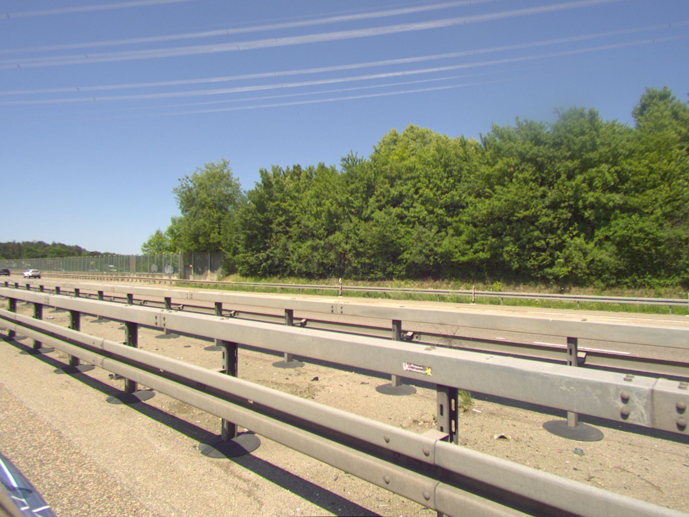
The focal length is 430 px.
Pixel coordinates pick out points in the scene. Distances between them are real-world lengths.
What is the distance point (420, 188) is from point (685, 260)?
17.8m

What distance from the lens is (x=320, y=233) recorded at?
125 feet

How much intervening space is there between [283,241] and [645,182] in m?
28.5

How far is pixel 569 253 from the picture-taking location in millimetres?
26958

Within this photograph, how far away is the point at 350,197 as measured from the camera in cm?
3841

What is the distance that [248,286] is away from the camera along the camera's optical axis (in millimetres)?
38213

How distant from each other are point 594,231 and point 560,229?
224 cm

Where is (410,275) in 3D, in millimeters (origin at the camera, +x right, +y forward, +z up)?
(5203, 34053, -1352)

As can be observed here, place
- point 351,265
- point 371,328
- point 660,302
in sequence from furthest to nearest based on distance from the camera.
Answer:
point 351,265, point 660,302, point 371,328

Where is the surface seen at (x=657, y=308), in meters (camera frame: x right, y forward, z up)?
(15.76, 21.56, -2.45)

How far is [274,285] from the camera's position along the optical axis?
3615 cm

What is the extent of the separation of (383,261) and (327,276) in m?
6.12

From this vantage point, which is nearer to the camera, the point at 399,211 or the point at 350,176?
the point at 399,211

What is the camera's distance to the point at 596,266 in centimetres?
2653

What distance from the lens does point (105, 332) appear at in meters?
9.98

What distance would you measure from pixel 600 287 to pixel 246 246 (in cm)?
3126

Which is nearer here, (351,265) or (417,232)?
(417,232)

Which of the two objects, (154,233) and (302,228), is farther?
(154,233)

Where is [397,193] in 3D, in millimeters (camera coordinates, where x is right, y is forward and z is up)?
(4434, 36167, 5346)

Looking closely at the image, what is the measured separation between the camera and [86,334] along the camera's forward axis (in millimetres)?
9828

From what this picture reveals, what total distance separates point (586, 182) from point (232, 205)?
37343mm

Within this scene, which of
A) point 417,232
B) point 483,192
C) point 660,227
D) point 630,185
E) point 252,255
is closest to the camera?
point 660,227

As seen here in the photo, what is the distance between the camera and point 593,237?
27.4 metres
